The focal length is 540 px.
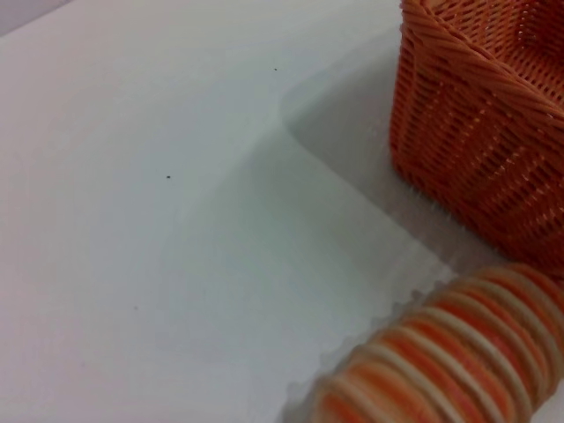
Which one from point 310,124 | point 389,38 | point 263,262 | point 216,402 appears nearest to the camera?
point 216,402

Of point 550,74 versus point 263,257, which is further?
point 550,74

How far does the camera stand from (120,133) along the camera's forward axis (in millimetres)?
282

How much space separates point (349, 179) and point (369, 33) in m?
0.16

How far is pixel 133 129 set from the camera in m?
0.29

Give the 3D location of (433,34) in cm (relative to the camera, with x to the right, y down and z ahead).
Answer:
(7.0, -8.0, 24.1)

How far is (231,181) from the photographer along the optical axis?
28.4cm

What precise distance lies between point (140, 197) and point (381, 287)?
0.416 feet

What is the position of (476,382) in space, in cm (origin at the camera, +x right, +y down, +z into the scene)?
(7.2, 6.0, 19.4)

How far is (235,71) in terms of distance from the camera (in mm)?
340

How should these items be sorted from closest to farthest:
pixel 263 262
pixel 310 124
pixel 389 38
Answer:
pixel 263 262, pixel 310 124, pixel 389 38

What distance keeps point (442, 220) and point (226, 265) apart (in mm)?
135

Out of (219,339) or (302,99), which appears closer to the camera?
(219,339)

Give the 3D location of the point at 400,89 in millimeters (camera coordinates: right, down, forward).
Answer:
(65, -65, 283)

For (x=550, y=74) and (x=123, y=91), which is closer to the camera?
(x=123, y=91)

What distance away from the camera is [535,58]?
43.6 centimetres

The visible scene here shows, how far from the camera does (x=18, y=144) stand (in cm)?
26.0

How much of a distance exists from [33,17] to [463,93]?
0.799 feet

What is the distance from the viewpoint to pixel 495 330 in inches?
8.25

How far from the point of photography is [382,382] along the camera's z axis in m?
0.19

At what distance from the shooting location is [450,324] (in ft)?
0.68

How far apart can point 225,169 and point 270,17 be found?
0.16 meters

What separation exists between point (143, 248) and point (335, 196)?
111mm
